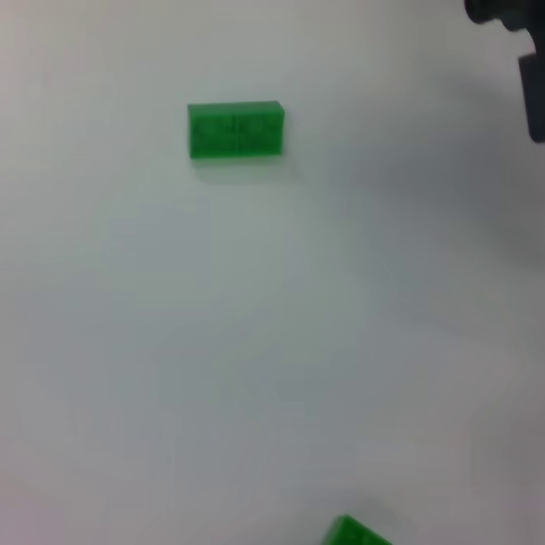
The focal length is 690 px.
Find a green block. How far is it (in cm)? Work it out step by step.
Location: (241, 130)
Endpoints: (190, 132), (283, 128)
Size in the image = √((283 − 190)² + (132 − 128)²) = 93 px
True size ≈ 3.1 cm
Depth = focal length × true size / size in the image = 690 × 3.1 / 93 = 23.0 cm
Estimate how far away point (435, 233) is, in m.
0.230
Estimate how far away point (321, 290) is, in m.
0.219
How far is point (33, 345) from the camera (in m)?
0.204
